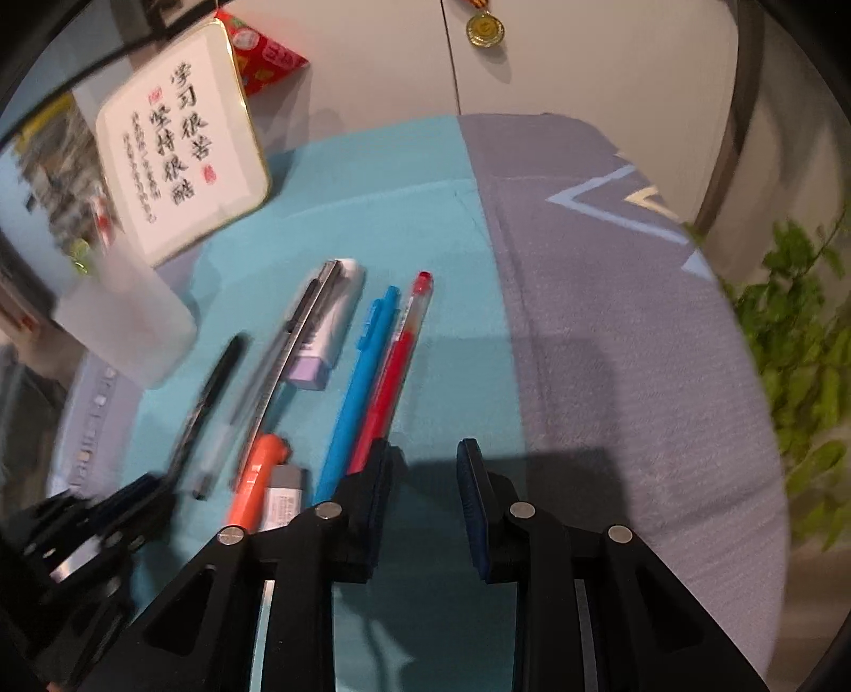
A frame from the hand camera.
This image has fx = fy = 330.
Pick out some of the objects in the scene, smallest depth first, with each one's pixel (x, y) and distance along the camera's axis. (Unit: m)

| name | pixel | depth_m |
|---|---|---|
| orange marker | [245, 510] | 0.115 |
| gray eraser | [283, 476] | 0.123 |
| red pen | [378, 416] | 0.133 |
| white and purple eraser | [319, 354] | 0.145 |
| clear gray pen | [222, 435] | 0.147 |
| silver pen | [314, 298] | 0.147 |
| blue pen | [372, 344] | 0.150 |
| black pen | [218, 378] | 0.160 |

